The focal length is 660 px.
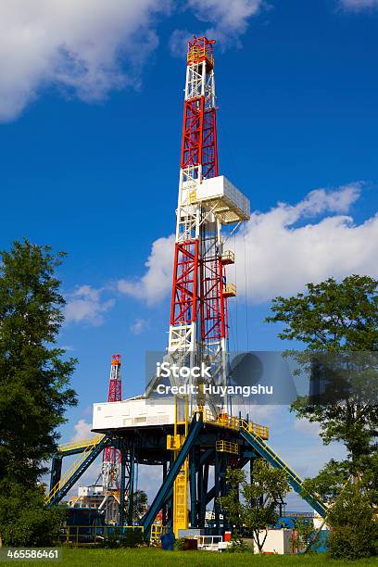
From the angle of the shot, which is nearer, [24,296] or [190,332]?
[24,296]

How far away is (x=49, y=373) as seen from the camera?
2984 centimetres

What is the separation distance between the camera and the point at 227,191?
5319 centimetres

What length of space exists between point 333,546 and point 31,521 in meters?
12.0

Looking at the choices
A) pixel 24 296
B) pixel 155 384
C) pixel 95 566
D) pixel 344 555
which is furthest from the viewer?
pixel 155 384

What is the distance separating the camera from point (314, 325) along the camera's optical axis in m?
30.1

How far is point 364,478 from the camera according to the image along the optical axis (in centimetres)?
2667

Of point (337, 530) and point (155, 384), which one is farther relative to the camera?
point (155, 384)

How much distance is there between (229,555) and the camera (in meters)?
28.8

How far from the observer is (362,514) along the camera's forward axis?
82.8 ft

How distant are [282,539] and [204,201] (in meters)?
28.3

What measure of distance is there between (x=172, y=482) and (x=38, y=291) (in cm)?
1640

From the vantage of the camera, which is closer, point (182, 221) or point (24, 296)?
point (24, 296)

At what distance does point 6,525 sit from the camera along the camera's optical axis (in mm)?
26641

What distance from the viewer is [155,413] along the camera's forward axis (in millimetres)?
44875

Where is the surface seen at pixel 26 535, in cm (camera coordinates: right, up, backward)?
(-653, -1011, -2653)

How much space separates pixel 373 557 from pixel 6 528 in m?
14.5

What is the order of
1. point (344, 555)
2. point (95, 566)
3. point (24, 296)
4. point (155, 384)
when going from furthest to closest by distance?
point (155, 384)
point (24, 296)
point (344, 555)
point (95, 566)

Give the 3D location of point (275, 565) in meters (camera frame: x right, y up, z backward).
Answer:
(2.90, -9.45, -22.11)

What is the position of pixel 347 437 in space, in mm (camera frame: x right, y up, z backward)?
(6727, -6531, -27953)

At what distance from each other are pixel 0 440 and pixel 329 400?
14.5 m

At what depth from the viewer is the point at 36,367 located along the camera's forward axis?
29375 mm

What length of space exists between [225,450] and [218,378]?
744 cm
